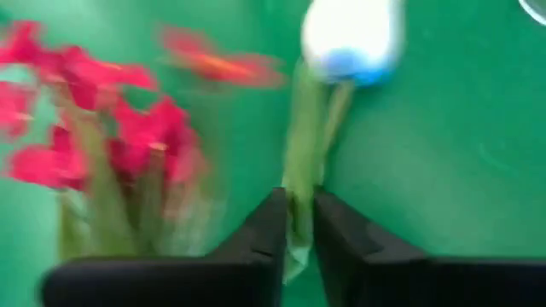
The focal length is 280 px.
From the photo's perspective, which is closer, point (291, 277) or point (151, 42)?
point (291, 277)

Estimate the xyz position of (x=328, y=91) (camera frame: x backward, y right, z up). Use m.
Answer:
(-0.121, 0.025, 0.026)

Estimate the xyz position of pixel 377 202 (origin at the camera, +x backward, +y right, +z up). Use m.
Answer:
(-0.111, 0.043, -0.021)

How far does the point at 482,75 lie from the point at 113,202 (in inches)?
6.20

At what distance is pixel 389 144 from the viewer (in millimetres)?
113

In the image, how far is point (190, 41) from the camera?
17.2 centimetres

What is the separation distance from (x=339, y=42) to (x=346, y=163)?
49 millimetres

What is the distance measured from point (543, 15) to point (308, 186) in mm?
113

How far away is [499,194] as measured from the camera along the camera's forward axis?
0.098 meters

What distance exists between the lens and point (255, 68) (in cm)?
14.4

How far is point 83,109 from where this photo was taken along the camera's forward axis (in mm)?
112

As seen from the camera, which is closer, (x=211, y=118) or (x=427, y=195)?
(x=427, y=195)

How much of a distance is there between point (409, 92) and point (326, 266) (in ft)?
0.257

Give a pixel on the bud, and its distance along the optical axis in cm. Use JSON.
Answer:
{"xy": [351, 35], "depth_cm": 10.8}

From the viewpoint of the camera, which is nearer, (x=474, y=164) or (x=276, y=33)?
(x=474, y=164)

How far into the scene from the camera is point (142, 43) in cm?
19.0

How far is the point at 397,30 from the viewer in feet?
0.409

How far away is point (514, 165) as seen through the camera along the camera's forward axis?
0.098 metres
